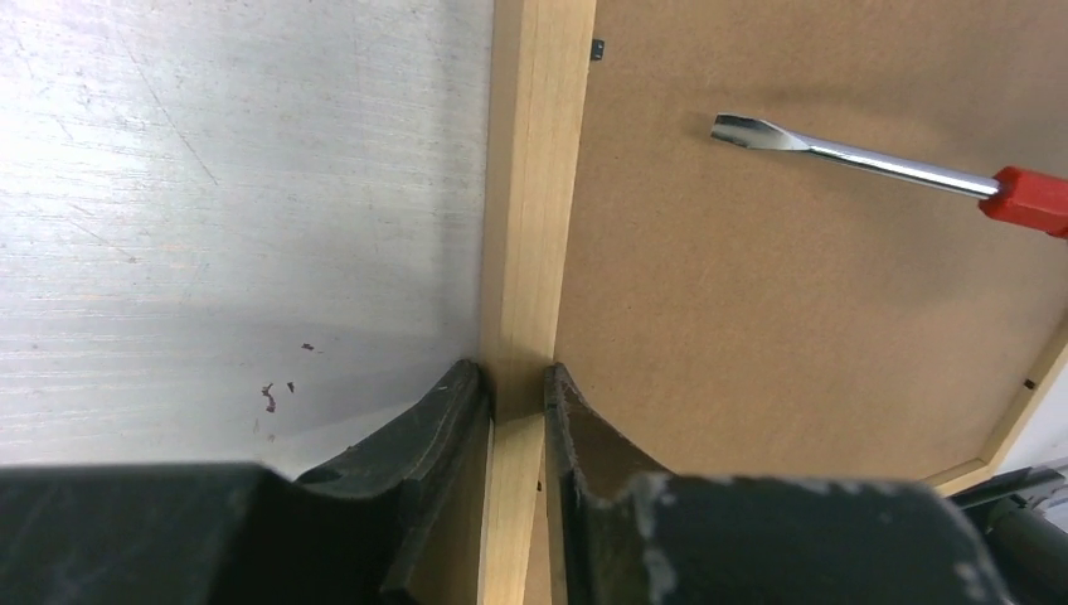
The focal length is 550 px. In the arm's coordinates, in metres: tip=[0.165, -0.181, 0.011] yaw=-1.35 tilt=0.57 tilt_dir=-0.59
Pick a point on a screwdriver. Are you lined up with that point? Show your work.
Screwdriver: at (1022, 195)
Going straight down, the gripper lands at: (512, 371)
Gap right in the picture ~ 0.100 m
Gap up in the picture ~ 0.052 m
Picture right, in the arm's axes = (cos(yaw), sin(yaw)) = (cos(-1.35), sin(-1.35)) = (0.219, -0.976)
Picture up, in the arm's axes = (-sin(yaw), cos(yaw)) = (0.976, 0.219)
Move = gap right * picture right + gap up * picture up = 0.100 * (0.219, -0.976) + 0.052 * (0.976, 0.219) = (0.073, -0.086) m
Goal = tip + move = (0.165, -0.181) + (0.073, -0.086) = (0.238, -0.267) m
Distance to move = sqrt(0.073**2 + (-0.086)**2) = 0.113 m
Lined up (within 0.02 m)? 0.113 >= 0.02, so no
